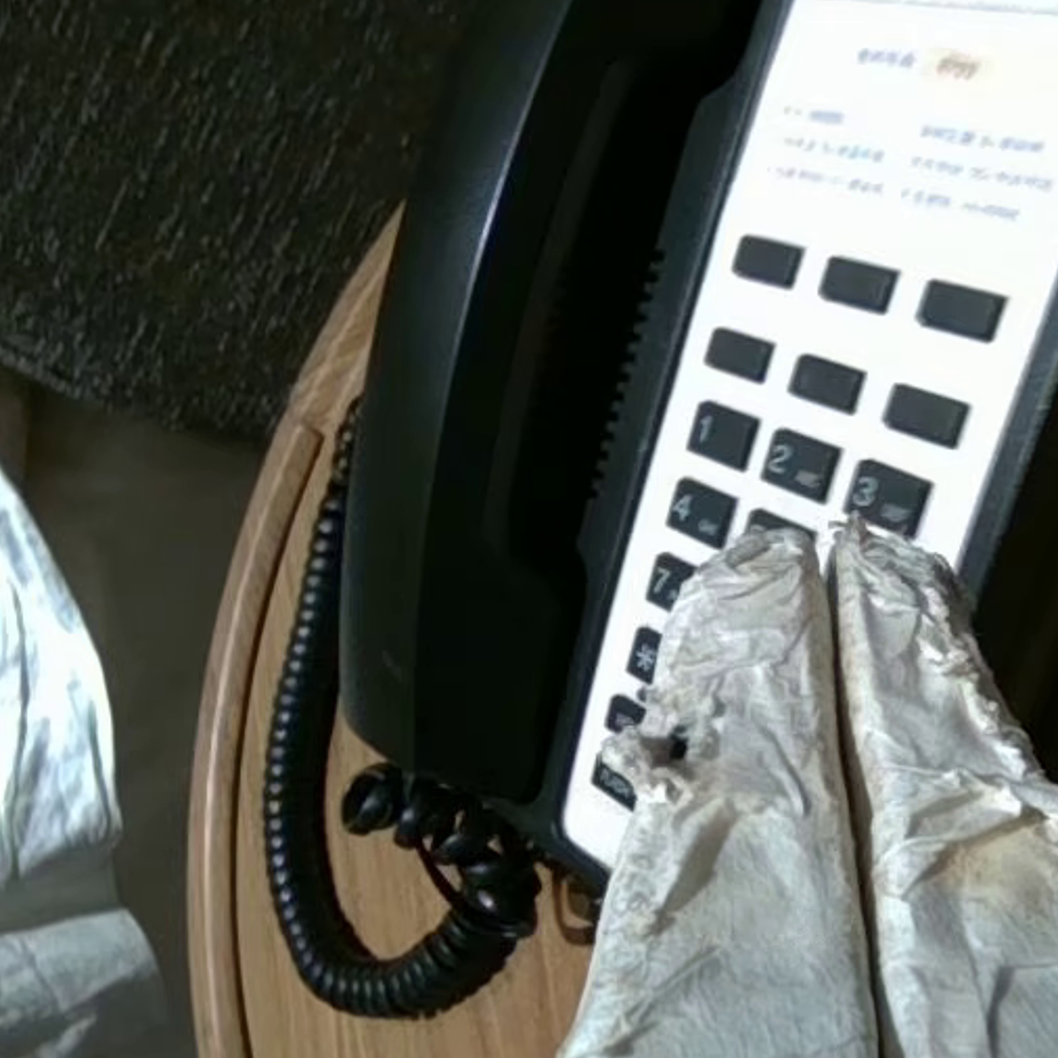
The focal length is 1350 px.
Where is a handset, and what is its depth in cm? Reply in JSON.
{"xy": [603, 47], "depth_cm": 24.0}
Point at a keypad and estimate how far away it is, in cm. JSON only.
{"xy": [724, 433], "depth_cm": 24.9}
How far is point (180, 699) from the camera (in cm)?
63.2
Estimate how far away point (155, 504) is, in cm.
60.0
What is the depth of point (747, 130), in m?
0.247
